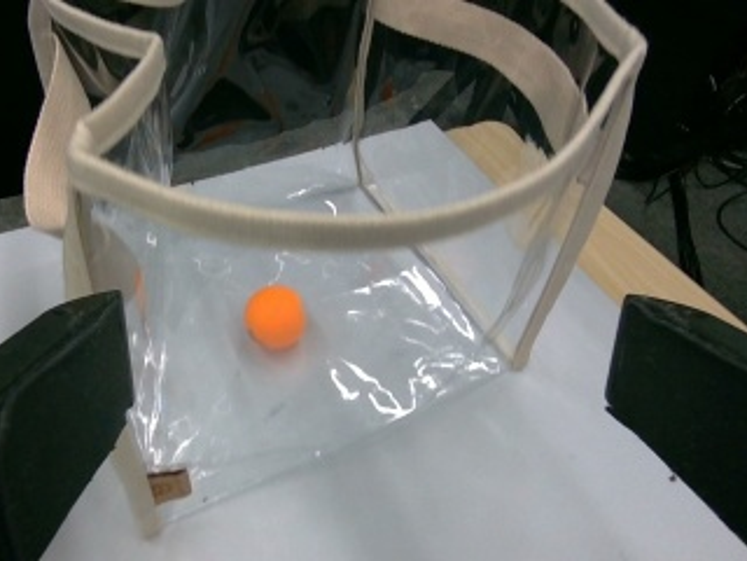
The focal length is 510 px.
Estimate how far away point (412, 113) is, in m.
0.47
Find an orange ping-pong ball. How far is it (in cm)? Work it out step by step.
Position in the image: (274, 309)
Endpoints: (275, 286), (275, 349)
Apparent span = 349 - 286 = 63 px
Actual span ≈ 4.1 cm
Depth = focal length * actual span / apparent span = 510 * 4.1 / 63 = 33.2 cm
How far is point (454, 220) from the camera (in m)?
0.12
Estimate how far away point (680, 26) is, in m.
1.21
